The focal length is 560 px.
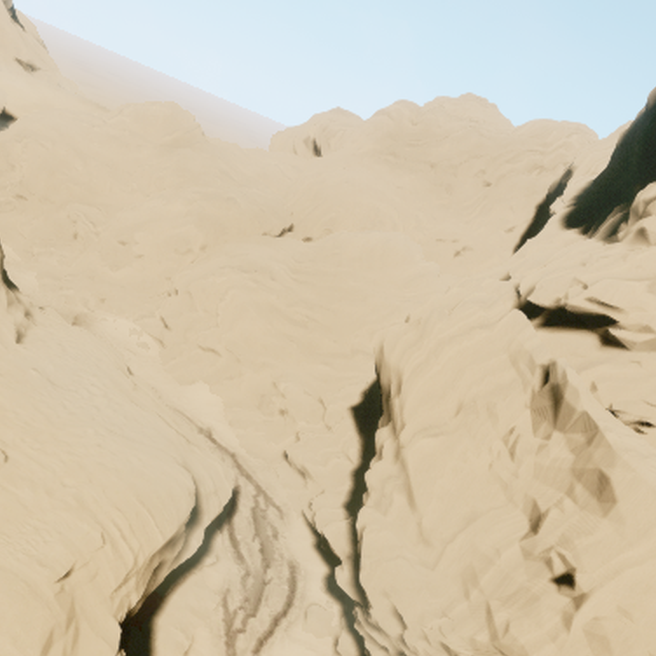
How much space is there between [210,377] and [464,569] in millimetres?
25487

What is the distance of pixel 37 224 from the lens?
5095 cm

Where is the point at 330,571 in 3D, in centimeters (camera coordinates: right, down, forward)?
(13, 1353, 2949)

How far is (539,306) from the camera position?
23067mm

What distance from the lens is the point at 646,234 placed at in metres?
22.0

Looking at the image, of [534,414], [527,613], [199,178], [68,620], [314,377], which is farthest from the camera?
[199,178]

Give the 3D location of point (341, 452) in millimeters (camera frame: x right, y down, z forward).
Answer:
(754, 7730, 33508)

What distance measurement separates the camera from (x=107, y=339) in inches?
1708

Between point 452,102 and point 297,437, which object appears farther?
point 452,102

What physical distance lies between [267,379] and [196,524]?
15448 millimetres

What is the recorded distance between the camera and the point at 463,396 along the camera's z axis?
2195 cm

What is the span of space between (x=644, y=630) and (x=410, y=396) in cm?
1154

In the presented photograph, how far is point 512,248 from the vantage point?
174ft

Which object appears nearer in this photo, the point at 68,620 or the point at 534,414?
the point at 68,620

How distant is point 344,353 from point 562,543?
2468 cm

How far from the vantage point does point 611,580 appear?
15.1 meters

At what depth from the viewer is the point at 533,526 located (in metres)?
18.8

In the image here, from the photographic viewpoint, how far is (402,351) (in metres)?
25.1

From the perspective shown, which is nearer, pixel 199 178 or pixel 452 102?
pixel 199 178

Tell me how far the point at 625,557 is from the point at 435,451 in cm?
779

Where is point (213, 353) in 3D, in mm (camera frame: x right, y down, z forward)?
(-8627, 2050, 41456)

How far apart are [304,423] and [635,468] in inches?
901

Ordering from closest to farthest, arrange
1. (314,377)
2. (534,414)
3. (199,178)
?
(534,414)
(314,377)
(199,178)
